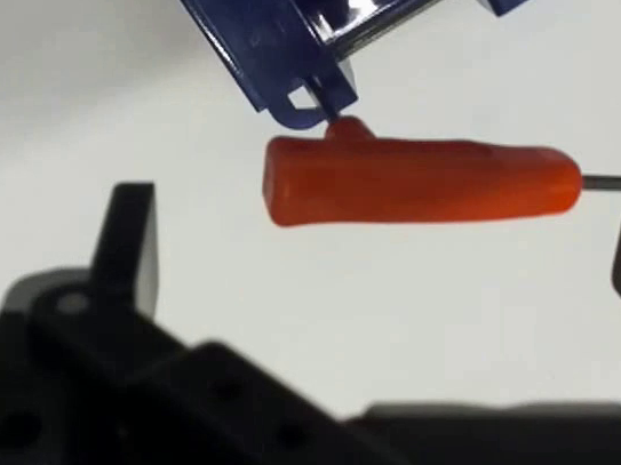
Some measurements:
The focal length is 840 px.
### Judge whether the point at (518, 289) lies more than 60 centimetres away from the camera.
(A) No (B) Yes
A

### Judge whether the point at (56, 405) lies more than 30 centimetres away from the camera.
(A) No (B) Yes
A

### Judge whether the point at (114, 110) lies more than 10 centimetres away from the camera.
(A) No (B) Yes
B

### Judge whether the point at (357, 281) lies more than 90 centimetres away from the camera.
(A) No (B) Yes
A

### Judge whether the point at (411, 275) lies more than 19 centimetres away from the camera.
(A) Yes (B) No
A

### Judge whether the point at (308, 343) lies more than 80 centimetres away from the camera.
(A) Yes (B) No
B

